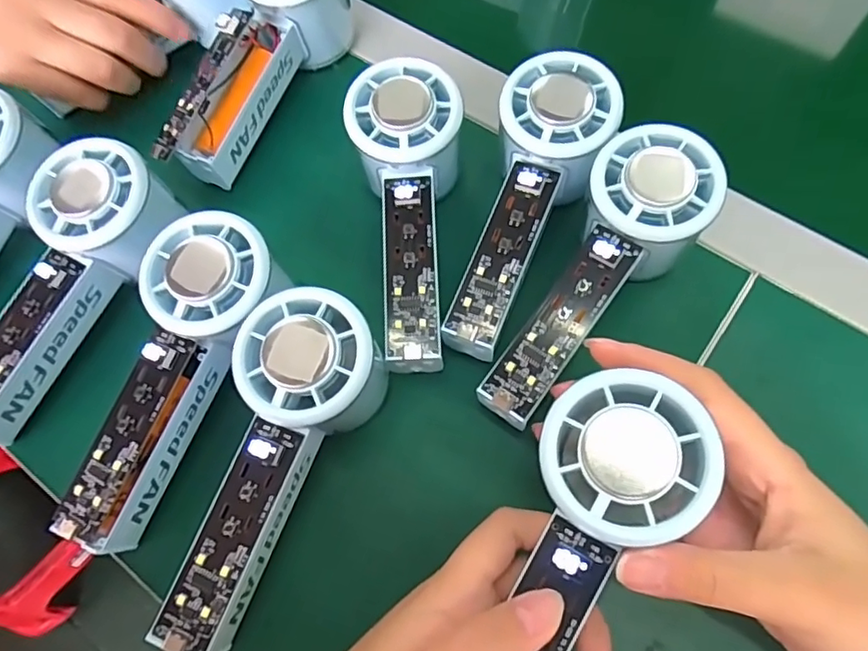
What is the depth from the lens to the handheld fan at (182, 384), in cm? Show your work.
Edge pixels: (243, 218), (55, 535)
True size across the line of sight ≈ 16.4 cm
Size in the image = sqrt((243 - 55)^2 + (535 - 218)^2) = 369 px
Focal length ≈ 580 px
Distance = focal length * true size / size in the image = 580 * 16.4 / 369 = 25.8 cm
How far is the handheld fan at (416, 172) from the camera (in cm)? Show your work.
Edge pixels: (402, 56), (402, 373)
True size across the line of sight ≈ 16.2 cm
Size in the image = 373 - 56 = 317 px
Distance = focal length * true size / size in the image = 580 * 16.2 / 317 = 29.6 cm
